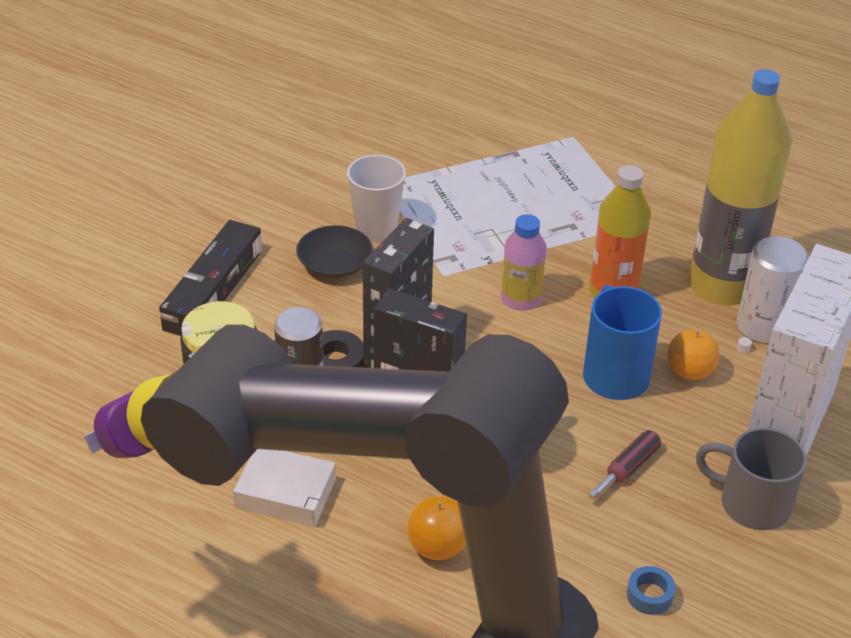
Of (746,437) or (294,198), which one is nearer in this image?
(746,437)

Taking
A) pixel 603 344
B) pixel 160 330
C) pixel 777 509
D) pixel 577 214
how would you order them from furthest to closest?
pixel 577 214 > pixel 160 330 > pixel 603 344 > pixel 777 509

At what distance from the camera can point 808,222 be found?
1.967 meters

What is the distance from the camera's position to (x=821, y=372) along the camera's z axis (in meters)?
1.508

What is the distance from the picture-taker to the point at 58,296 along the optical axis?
182.4cm

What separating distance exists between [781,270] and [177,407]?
84.0cm

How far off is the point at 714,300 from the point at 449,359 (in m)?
0.446

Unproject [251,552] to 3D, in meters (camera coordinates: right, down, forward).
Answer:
(-0.183, 0.245, 1.536)

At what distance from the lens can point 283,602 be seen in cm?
148.9

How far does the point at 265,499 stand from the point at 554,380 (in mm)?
529

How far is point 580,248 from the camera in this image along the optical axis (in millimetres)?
1916

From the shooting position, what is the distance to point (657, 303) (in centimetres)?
167.8

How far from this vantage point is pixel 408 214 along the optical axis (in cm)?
196.0

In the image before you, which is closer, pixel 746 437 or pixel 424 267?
pixel 746 437

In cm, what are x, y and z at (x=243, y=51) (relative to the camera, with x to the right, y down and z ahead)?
(-27.9, -41.1, 224.6)

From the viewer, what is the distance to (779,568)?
5.041 feet

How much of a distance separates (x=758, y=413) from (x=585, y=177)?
21.79 inches
